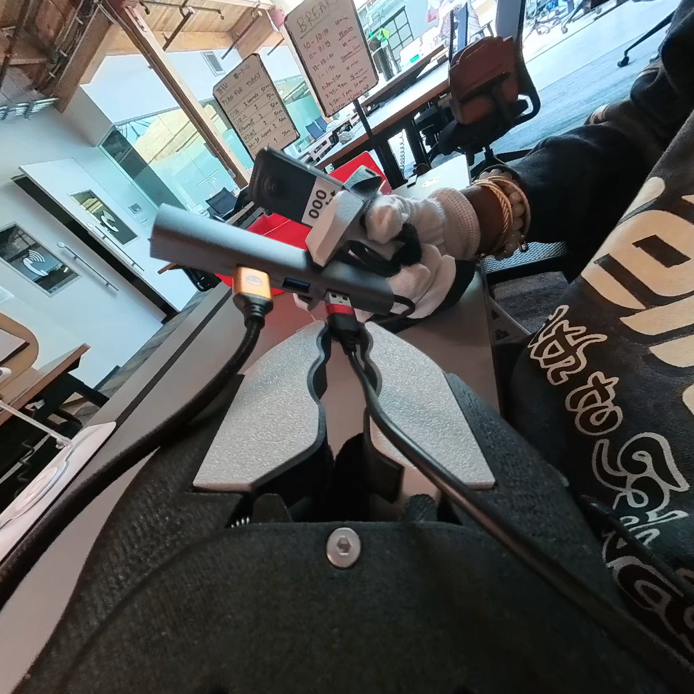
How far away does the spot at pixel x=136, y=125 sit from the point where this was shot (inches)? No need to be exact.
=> approx. 178 in
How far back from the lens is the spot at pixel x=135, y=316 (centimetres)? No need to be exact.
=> approx. 443 cm
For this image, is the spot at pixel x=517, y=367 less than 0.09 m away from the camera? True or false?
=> false
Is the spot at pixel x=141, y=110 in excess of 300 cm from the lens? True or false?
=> true
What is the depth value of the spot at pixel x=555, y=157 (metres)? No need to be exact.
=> approx. 0.25 m
